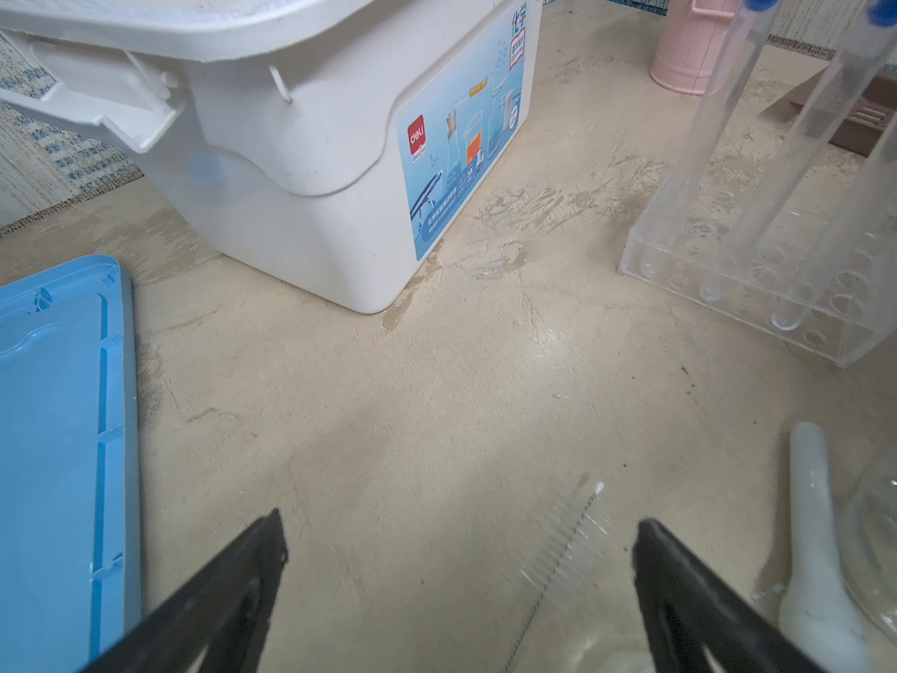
(1) Compared with the pale blue label at (457, 122), is the blue lid at (34, 460) on the right or the left in the picture?
Solution: left
(2) Given the test tube at (877, 28) and the white pestle at (820, 620), which one is farther from the end-effector's fingertips?
Solution: the test tube
(3) Tell me whether the white pestle at (820, 620) has to head closer to the camera or farther from the camera to reach the blue lid at (34, 460).
Solution: farther
(4) Would the fingertips move past the pale blue label at (457, 122) with the gripper advancing 10 centimetres?
Solution: no
(5) Which vertical direction in the frame gets the white pestle at (820, 620) over to the pale blue label at (457, 122)?
Solution: up
(6) To get the white pestle at (820, 620) to the blue lid at (34, 460), which way does it have to go in the frame: down or up?
Solution: up
